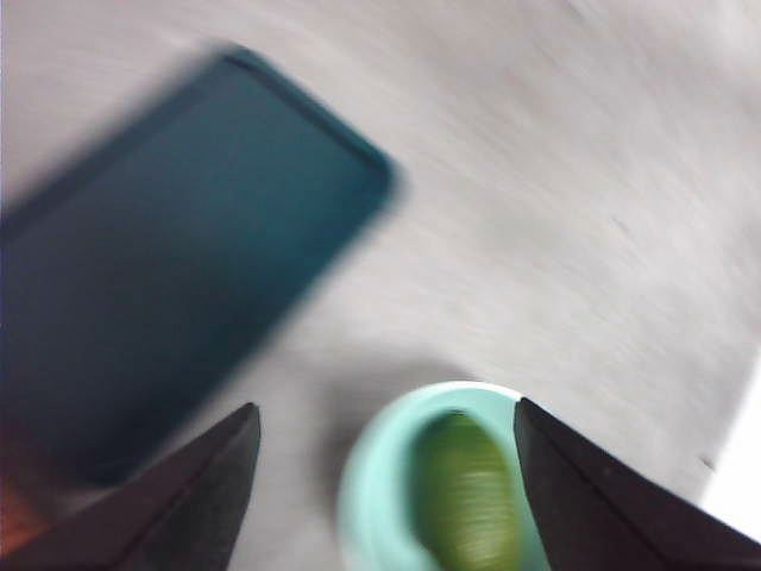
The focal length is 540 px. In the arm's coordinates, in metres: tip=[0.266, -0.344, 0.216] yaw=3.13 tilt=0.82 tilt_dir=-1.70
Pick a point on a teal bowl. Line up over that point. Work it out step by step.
Teal bowl: pixel (376, 534)
Going straight down, the gripper lands at: (350, 493)
Gap right in the picture ≈ 0.015 m
Gap up in the picture ≈ -0.020 m
Picture right, in the arm's axes = (cos(yaw), sin(yaw)) = (cos(3.13), sin(3.13)) = (-1.000, 0.012)
Picture up, in the arm's axes = (-sin(yaw), cos(yaw)) = (-0.012, -1.000)
Move = gap right × picture right + gap up × picture up = 0.015 × (-1.000, 0.012) + (-0.020) × (-0.012, -1.000) = (-0.015, 0.020) m
Goal = tip + move = (0.266, -0.344) + (-0.015, 0.020) = (0.251, -0.324) m
Distance to move = √((-0.015)² + 0.020²) = 0.025 m
Lined up already (within 0.02 m)? 0.025 ≥ 0.02, so no
